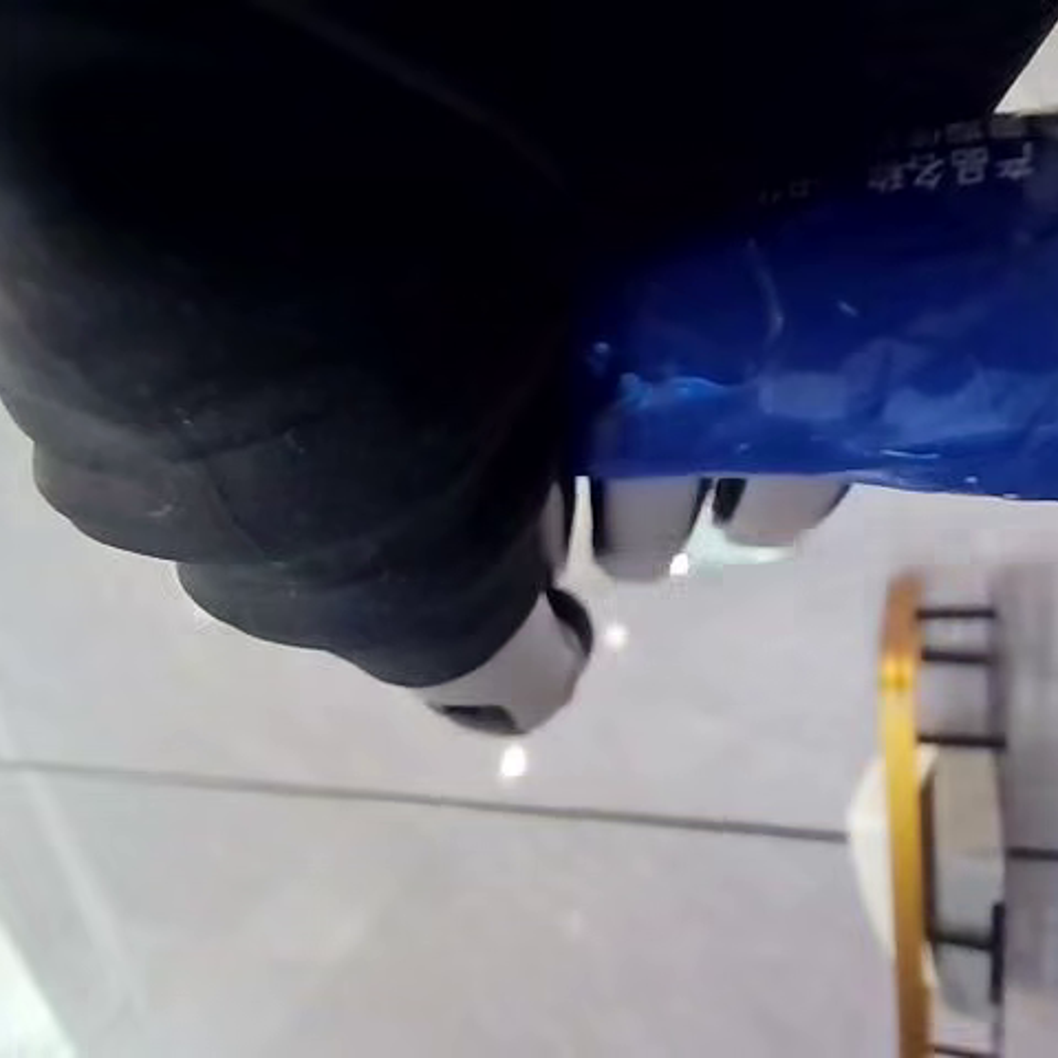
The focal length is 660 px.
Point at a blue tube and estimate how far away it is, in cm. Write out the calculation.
Pixel: (1034, 309)
Edges: (933, 131), (933, 490)
Apparent size = 490 − 131 = 359 px
Real size ≈ 4.0 cm
Distance from the camera = focal length × real size / apparent size = 660 × 4.0 / 359 = 7.4 cm
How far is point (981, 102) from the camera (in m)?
0.073
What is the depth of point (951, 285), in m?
0.075
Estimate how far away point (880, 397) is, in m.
0.078
